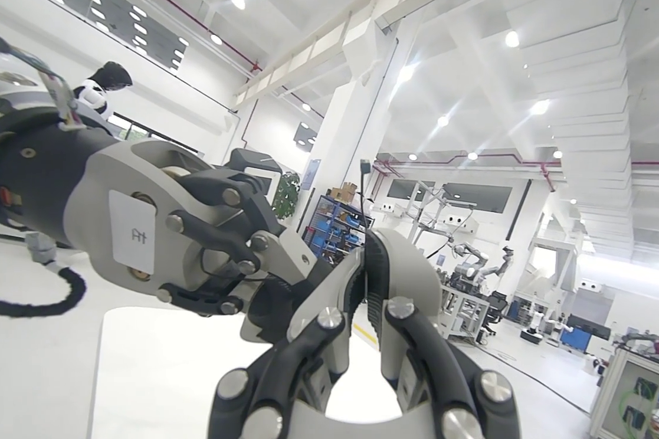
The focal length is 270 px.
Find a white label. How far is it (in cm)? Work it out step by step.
Location: (132, 217)
Endpoints: (111, 231), (154, 233)
Span in pixels = √((154 - 111)² + (233 - 231)²) = 43 px
Real span ≈ 2.0 cm
Distance = focal length × real span / span in pixels = 270 × 2.0 / 43 = 12.6 cm
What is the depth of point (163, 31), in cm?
649.0
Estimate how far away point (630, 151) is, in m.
4.481
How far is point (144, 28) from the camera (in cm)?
626.1
